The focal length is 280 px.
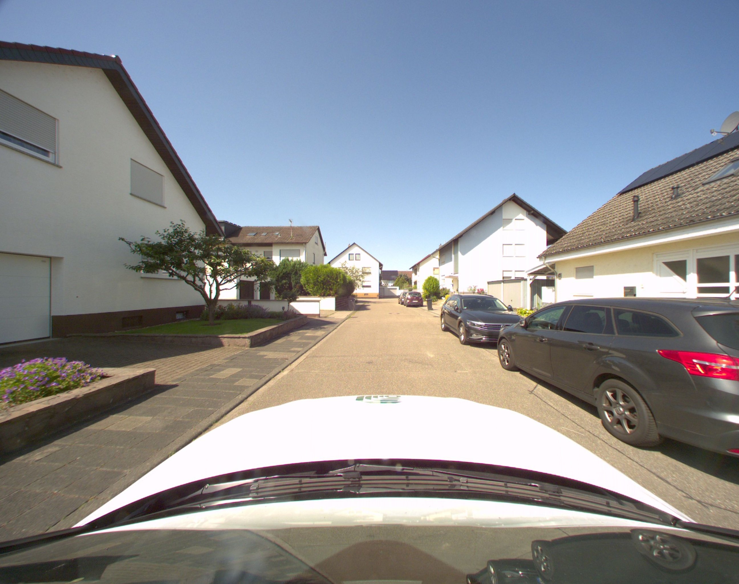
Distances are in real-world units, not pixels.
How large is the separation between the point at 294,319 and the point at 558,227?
29.0m

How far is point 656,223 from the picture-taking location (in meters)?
8.67

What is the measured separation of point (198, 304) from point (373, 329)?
8422 mm

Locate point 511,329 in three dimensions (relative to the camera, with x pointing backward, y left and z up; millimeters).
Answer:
(-5370, -2663, -752)

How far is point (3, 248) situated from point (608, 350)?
454 inches

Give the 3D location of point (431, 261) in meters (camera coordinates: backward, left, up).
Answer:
(-56.90, -11.74, 5.87)

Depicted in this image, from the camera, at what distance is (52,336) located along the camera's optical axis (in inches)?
293

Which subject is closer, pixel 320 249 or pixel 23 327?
pixel 23 327

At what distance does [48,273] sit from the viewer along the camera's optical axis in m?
7.38

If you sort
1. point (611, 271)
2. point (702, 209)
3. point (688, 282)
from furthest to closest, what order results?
point (611, 271) → point (688, 282) → point (702, 209)

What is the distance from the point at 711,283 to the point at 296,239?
3280 centimetres

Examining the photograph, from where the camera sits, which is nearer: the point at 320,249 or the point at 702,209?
the point at 702,209

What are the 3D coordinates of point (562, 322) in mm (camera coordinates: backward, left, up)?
(-3934, -2675, -453)

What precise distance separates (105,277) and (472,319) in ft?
36.8

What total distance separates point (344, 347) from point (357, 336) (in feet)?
6.76

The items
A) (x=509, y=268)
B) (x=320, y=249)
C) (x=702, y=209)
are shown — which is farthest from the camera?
(x=320, y=249)

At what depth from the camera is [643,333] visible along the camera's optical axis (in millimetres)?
2812

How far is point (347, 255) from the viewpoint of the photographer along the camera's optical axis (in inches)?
2252

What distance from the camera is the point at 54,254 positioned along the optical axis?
719 centimetres

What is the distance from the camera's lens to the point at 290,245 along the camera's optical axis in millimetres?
33335

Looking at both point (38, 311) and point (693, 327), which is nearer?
point (693, 327)

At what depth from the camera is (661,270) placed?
8.99 meters

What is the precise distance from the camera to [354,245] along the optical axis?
2248 inches
